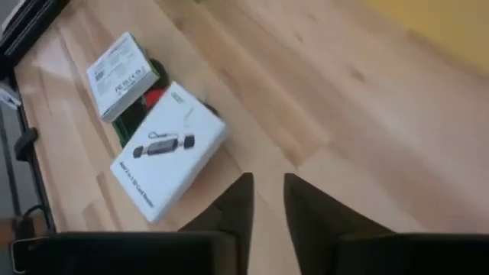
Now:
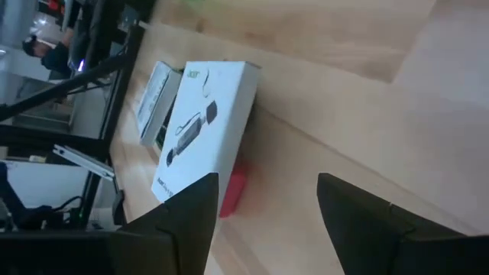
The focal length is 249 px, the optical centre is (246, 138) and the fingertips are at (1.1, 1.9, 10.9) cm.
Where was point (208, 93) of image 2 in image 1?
[189, 125]
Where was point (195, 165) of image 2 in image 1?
[165, 172]
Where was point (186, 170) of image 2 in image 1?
[154, 170]
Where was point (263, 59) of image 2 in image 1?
[231, 105]
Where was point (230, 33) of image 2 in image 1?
[208, 57]
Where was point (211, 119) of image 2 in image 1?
[187, 147]
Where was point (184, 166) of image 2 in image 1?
[152, 166]
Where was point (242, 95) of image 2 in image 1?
[215, 143]
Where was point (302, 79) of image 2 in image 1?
[252, 136]
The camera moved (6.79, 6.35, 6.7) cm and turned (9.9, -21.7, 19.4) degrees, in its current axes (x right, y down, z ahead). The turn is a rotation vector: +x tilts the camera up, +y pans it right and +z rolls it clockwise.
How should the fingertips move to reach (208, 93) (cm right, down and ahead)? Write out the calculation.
In image 1: (189, 125)
Lens distortion: small
Without the rotation = (189, 125) rotated by (-9.9, 21.7, -19.4) degrees = (289, 171)
Disparity in x = 289 − 208 = 81 px
Pixels from centre = 289 − 246 = 43 px
Depth = (focal length × move right − pixels from centre × move ahead) / disparity = (249 × 6.79 − 43 × 6.7) / 81 = (1690.71 − 288.1) / 81 = 1402.61 / 81 = 17.3 cm
Right of the camera = (x − centre x) × depth / focal length = (208 − 246) × 17.3 / 249 = -2.6 cm
Down from the camera = (y − centre y) × depth / focal length = (93 − 138) × 17.3 / 249 = -3.1 cm
Offset = (right, down, depth) − fingertips = (-2.6, -3.1, 17.3) − (1.1, 1.9, 10.9) = (-3.7, -5.0, 6.4) cm
Is that point where the fingertips would close? no
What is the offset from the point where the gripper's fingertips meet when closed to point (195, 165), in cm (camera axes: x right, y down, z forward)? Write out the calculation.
In image 1: (165, 172)
Lens distortion: small
Without the rotation = (165, 172) rotated by (-9.9, 21.7, -19.4) degrees = (282, 224)
Disparity in x = 282 − 195 = 87 px
Pixels from centre = 282 − 246 = 36 px
Depth = (focal length × move right − pixels from centre × move ahead) / disparity = (249 × 6.79 − 36 × 6.7) / 87 = (1690.71 − 241.2) / 87 = 1449.51 / 87 = 16.7 cm
Right of the camera = (x − centre x) × depth / focal length = (195 − 246) × 16.7 / 249 = -3.4 cm
Down from the camera = (y − centre y) × depth / focal length = (165 − 138) × 16.7 / 249 = 1.8 cm
Offset = (right, down, depth) − fingertips = (-3.4, 1.8, 16.7) − (1.1, 1.9, 10.9) = (-4.5, -0.1, 5.8) cm
Is that point where the fingertips would close? no
